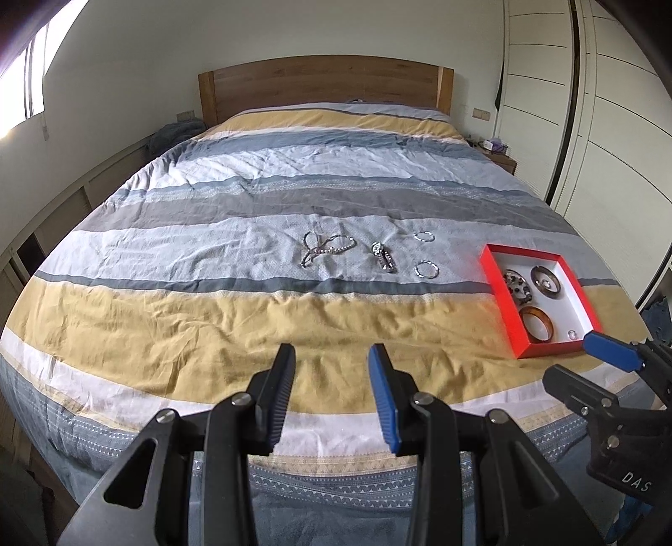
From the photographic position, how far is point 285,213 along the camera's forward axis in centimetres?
51.2

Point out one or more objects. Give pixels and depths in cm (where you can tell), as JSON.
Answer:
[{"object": "silver chain", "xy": [324, 249]}, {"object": "bed", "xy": [210, 319], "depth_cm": 32.0}, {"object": "nightstand", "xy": [498, 162]}, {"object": "wooden headboard", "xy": [324, 88], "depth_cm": 142.7}, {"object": "low ledge", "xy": [63, 202]}, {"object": "red box", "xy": [508, 305], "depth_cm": 30.6}]

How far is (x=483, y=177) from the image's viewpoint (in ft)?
2.536

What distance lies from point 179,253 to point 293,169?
458mm

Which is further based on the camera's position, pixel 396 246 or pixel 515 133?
pixel 515 133

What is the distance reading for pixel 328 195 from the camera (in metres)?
0.576

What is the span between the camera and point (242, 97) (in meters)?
1.429

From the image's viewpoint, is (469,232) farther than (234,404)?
Yes

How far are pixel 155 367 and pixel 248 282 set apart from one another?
0.609 feet

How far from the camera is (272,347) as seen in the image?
0.289m

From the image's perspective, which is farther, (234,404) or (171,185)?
(171,185)

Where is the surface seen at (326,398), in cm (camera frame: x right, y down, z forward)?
(-0.6, 12.0, 24.9)

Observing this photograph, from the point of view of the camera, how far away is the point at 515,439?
2.10 inches

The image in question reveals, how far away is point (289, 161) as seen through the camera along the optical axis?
0.791 m

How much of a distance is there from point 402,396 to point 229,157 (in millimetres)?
1029

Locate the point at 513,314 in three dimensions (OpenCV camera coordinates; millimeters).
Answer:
(251, 44, 293)

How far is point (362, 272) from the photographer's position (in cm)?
38.9

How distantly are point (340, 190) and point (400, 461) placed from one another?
566 mm
